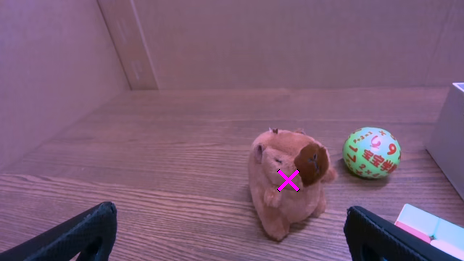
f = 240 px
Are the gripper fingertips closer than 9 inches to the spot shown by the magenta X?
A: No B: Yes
B

